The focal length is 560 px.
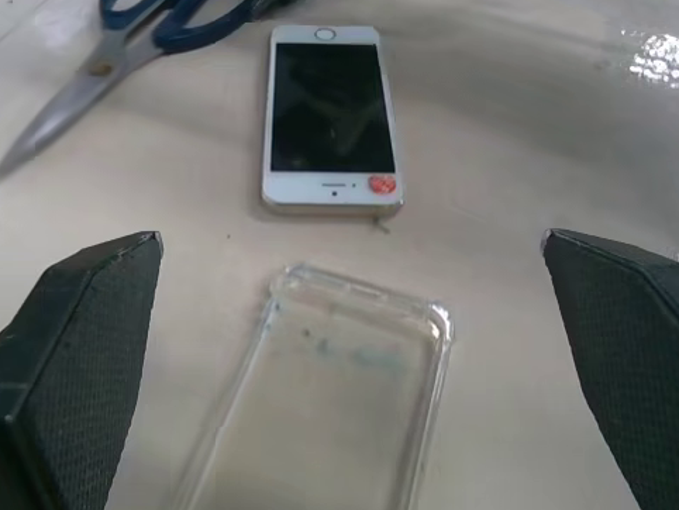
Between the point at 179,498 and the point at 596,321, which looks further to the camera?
the point at 179,498

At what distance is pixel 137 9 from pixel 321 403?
0.219 meters

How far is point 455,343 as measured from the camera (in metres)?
0.180

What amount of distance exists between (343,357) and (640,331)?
0.110m

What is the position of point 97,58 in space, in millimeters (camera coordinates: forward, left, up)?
(250, 114, 93)

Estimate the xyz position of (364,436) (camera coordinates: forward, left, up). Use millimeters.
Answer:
(162, -7, -52)

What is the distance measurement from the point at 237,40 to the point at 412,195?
0.411ft

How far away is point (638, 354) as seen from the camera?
76 millimetres

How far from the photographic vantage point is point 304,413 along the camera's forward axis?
0.541 feet

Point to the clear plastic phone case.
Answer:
(328,430)

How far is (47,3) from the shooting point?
10.78 inches

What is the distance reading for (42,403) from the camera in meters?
0.058

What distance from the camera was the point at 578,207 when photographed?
21.6cm

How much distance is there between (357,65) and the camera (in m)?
0.253

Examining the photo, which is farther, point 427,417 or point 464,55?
point 464,55

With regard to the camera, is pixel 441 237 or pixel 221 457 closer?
pixel 221 457

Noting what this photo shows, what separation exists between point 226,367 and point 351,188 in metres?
0.082

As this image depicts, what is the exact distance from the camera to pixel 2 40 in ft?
0.837
